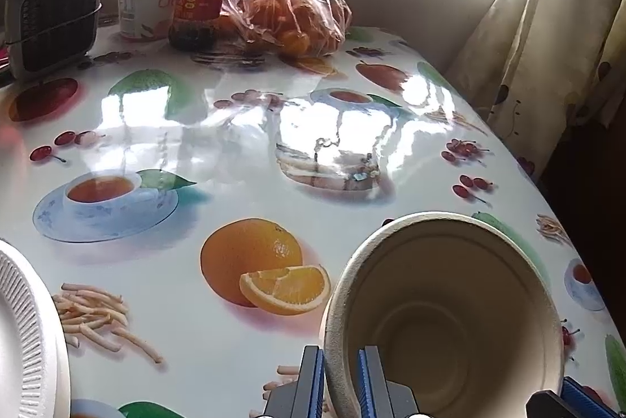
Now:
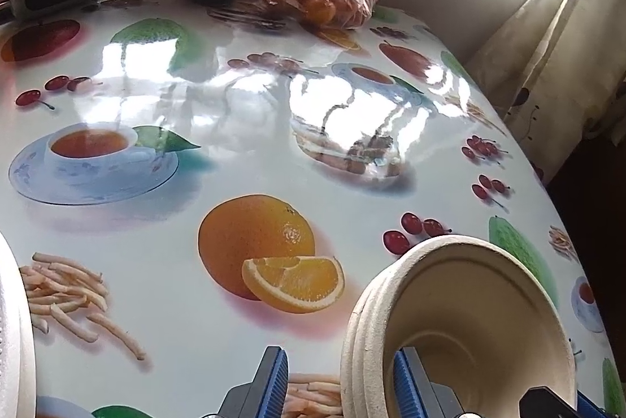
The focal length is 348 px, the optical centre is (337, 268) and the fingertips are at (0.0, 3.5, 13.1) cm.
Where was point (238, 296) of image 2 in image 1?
[238, 305]
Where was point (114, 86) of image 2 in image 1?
[116, 137]
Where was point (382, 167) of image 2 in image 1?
[362, 181]
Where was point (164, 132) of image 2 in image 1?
[164, 173]
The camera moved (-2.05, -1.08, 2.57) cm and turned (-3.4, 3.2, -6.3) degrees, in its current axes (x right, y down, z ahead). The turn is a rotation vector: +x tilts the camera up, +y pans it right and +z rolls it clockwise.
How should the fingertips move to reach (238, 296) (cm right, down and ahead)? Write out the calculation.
Same point in image 1: (238, 305)
Lens distortion: small
Corrected for the turn = (238, 305) rotated by (3.4, -3.2, 6.3) degrees = (215, 272)
Parallax in y = 272 - 296 = -24 px
Pixels from centre = 272 - 268 = 4 px
Depth = (focal length * move down - pixels from centre * move ahead) / parallax = (348 * (-1.08) - 4 * 2.57) / (-24) = (-375.84 - 10.28) / (-24) = -386.12 / (-24) = 16.1 cm
Right of the camera ≈ -4.7 cm
Down from the camera ≈ 1.4 cm
From the fingertips = (right, down, depth) - fingertips = (-4.7, 1.4, 16.1) - (0.0, 3.5, 13.1) = (-4.7, -2.1, 3.0) cm
Between the fingers? no
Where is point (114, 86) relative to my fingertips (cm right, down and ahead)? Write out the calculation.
Same point in image 1: (116, 137)
Lens distortion: too large to triangulate
Depth by eye ≈ 18.6 cm
Right of the camera ≈ -15.9 cm
Down from the camera ≈ -13.0 cm
From the fingertips = (right, down, depth) - fingertips = (-15.9, -13.0, 18.6) - (0.0, 3.5, 13.1) = (-15.9, -16.5, 5.5) cm
Between the fingers? no
